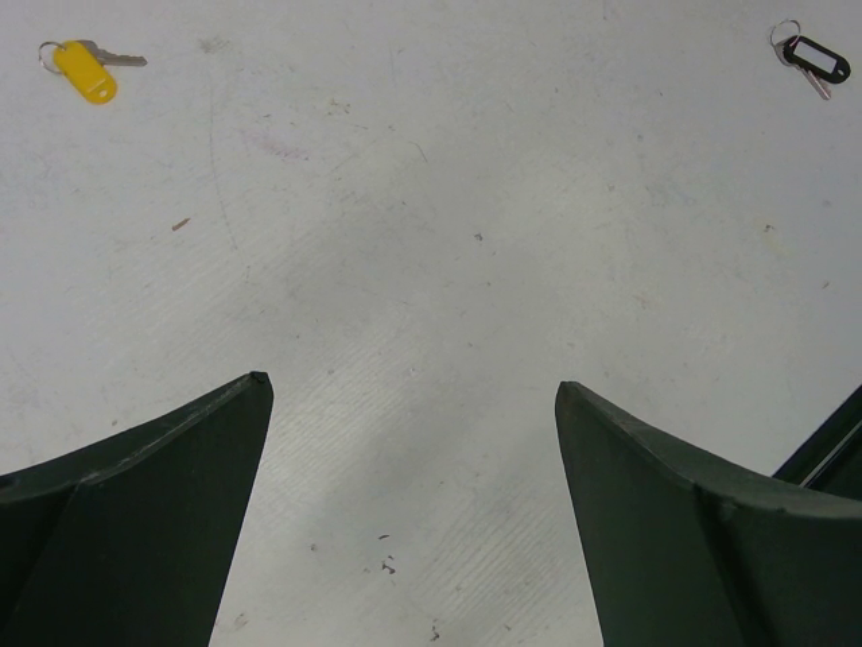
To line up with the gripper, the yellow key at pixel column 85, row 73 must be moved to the right in this image.
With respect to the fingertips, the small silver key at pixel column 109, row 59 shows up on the left side of the frame.
